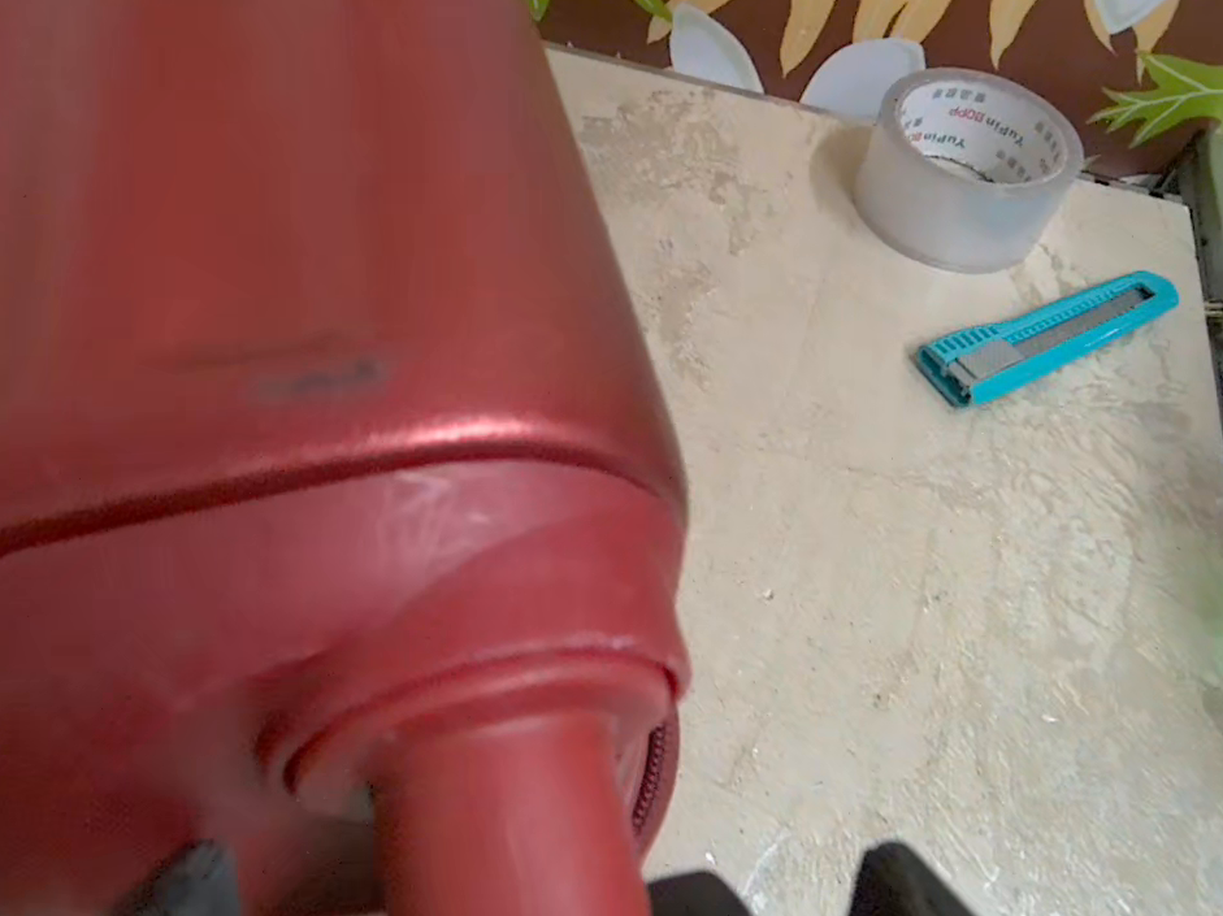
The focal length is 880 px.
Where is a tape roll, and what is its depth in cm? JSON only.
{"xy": [927, 187], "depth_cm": 41.7}
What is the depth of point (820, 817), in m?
0.289
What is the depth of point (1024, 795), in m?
0.296
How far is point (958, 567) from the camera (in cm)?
34.4
